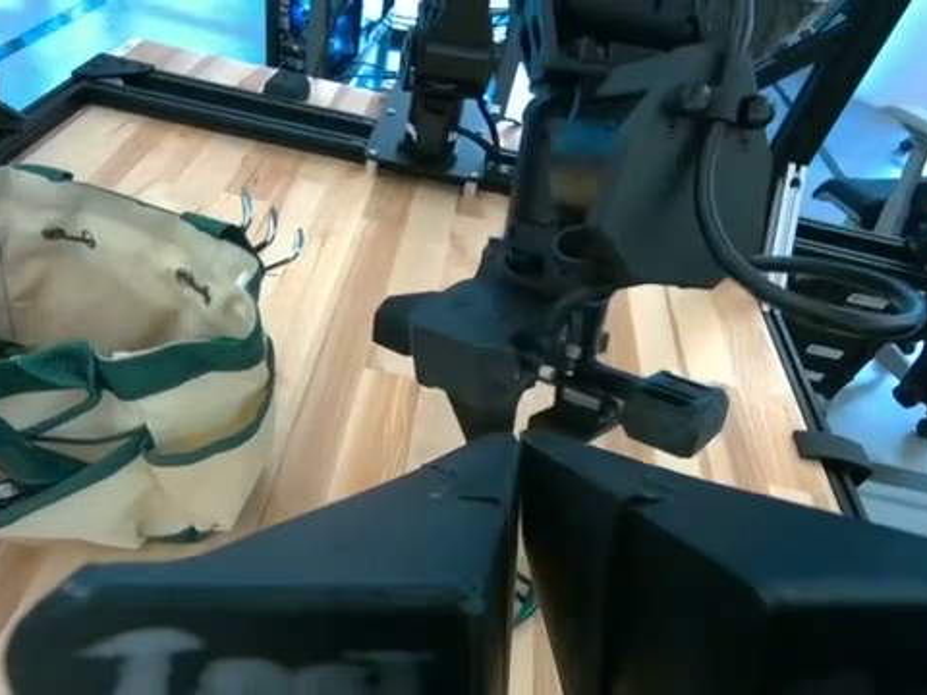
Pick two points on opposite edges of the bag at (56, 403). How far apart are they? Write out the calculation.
Actual size: about 18.0 cm
Endpoints: (56, 172), (56, 537)
Size in pixels = 537 - 172 = 365 px
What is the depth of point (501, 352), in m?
0.247
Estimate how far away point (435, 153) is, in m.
0.663
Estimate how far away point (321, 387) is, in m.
0.444
